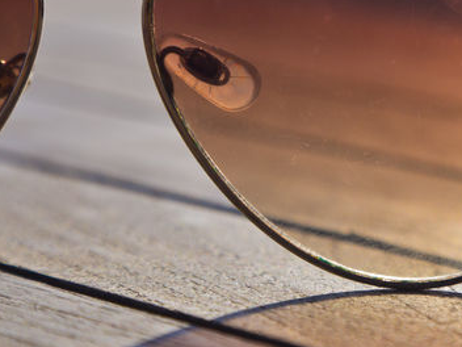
As the crow flies, the lens rim at x=252, y=209 to the brown gradient lens at x=373, y=83 is 0.024 m.
Taking depth into account, the surface at x=408, y=76 and the nose pad at x=209, y=71 are 0.027 m apart.
The estimated depth of the brown gradient lens at x=373, y=83 from the camera is 0.191 m.
Seen from the camera, the lens rim at x=252, y=209 lies at a depth of 0.191 m.
